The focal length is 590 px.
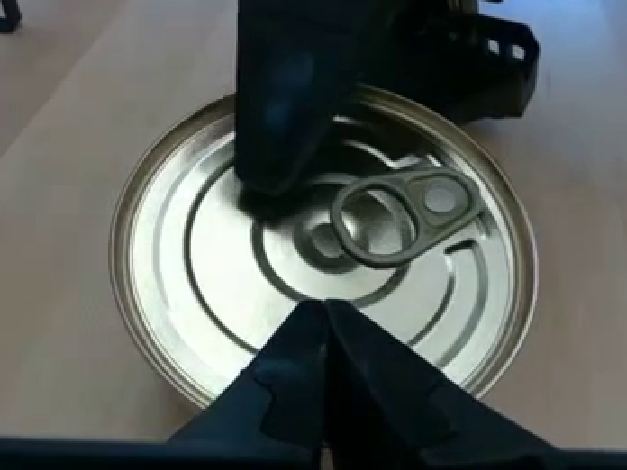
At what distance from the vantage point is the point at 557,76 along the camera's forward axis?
0.761ft

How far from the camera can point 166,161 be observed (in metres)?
0.136

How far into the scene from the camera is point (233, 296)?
0.123 meters

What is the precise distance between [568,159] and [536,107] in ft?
0.094

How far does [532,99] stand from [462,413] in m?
0.182

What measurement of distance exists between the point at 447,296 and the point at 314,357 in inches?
2.22

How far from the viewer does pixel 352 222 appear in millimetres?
134

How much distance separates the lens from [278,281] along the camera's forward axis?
126 mm

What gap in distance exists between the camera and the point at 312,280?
0.419 ft

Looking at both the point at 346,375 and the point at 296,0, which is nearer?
the point at 346,375

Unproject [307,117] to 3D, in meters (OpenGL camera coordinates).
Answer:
(-0.002, 0.026, -0.128)

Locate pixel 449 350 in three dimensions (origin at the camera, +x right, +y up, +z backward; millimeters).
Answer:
(27, -23, -122)

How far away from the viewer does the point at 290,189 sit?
5.39 inches

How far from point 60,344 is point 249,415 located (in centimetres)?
9.4

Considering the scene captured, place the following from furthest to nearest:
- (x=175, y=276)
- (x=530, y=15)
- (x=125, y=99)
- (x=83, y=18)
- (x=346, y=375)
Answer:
(x=530, y=15)
(x=83, y=18)
(x=125, y=99)
(x=175, y=276)
(x=346, y=375)

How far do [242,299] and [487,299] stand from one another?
5.2 cm

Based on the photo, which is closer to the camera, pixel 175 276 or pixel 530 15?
pixel 175 276

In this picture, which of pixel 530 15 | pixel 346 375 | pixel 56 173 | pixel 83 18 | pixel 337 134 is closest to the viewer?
pixel 346 375

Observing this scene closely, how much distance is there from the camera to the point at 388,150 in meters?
0.146

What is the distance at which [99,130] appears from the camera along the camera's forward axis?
0.612 feet

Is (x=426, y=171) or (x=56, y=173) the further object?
(x=56, y=173)

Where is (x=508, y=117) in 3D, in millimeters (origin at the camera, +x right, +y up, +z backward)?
(69, 42, -215)
